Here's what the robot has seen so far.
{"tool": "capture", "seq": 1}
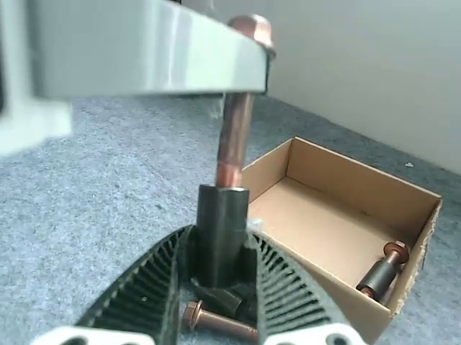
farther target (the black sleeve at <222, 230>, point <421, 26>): point <421, 26>
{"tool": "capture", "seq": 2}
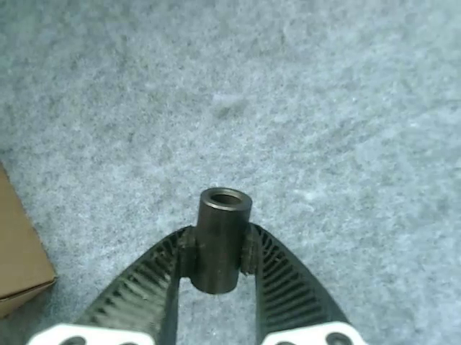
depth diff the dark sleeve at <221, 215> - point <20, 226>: -2.6 in
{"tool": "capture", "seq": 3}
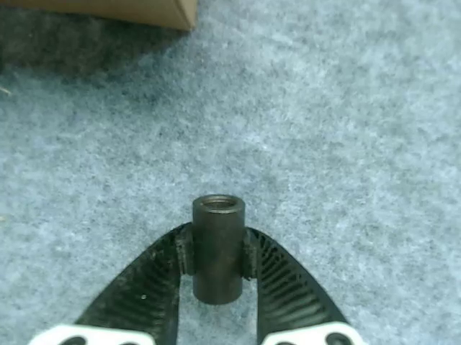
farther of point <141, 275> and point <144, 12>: point <144, 12>
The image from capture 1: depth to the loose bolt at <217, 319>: 8.6 in
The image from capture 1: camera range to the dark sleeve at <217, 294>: 9.0 in
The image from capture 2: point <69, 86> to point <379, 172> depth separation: 1.4 in
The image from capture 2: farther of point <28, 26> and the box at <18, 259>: point <28, 26>
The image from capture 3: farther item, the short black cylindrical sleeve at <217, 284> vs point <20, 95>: point <20, 95>
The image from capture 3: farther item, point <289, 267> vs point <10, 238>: point <10, 238>
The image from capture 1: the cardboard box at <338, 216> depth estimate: 12.9 in
